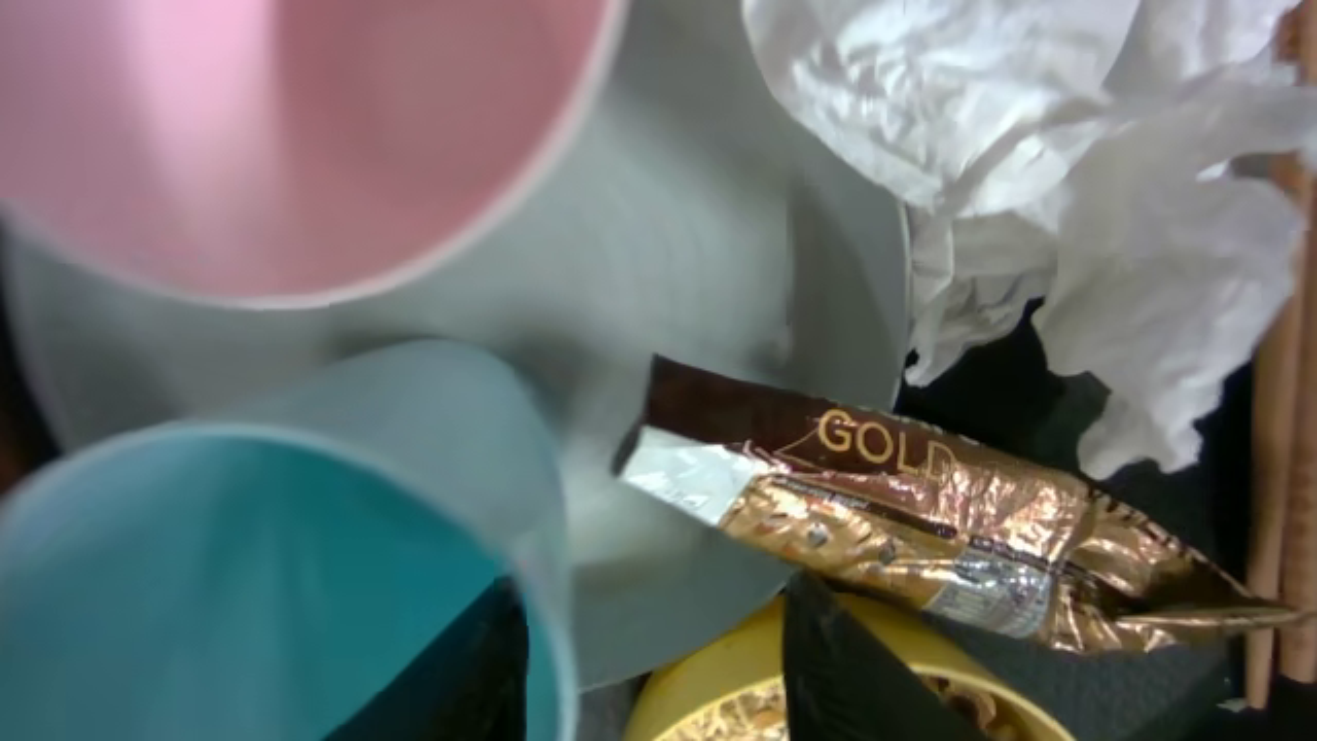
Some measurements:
1. If a bug swapped left and right in a detector, which object would it wrongly call the right one, the gold-brown wrapper or the pink cup?
[1] the gold-brown wrapper
[2] the pink cup
[2]
2. A mislabeled point sits on the gold-brown wrapper although it was supposed to mark the pink cup. Is the mistake an offset to the left or right?
[1] left
[2] right
[2]
3. If fog creeps into the image from the bottom edge, which of the pink cup or the gold-brown wrapper is swallowed first?
[1] the pink cup
[2] the gold-brown wrapper
[2]
